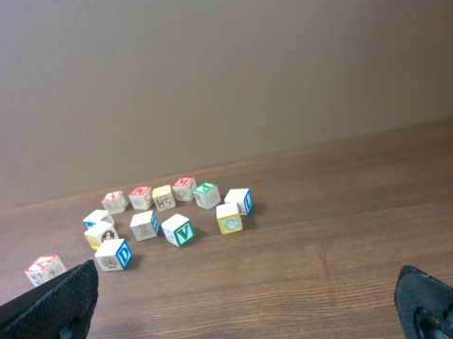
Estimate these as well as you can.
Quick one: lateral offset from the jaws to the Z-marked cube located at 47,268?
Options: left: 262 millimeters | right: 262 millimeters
left: 262 millimeters
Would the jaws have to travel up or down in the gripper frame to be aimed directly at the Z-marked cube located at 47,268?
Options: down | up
down
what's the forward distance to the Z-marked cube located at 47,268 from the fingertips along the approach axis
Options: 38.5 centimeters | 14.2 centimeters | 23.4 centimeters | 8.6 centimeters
23.4 centimeters
